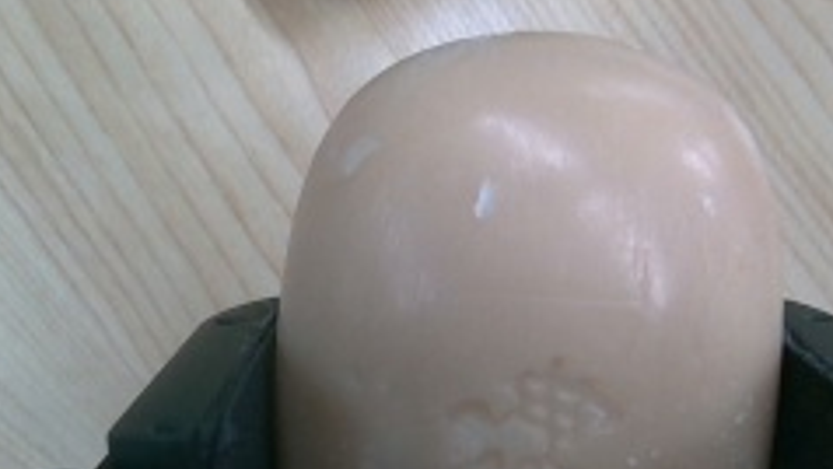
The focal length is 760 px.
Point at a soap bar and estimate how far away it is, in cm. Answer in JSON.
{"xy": [530, 323], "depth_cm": 7.4}
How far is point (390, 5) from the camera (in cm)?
16.3
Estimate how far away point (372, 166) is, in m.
0.077
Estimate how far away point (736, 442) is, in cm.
8.1
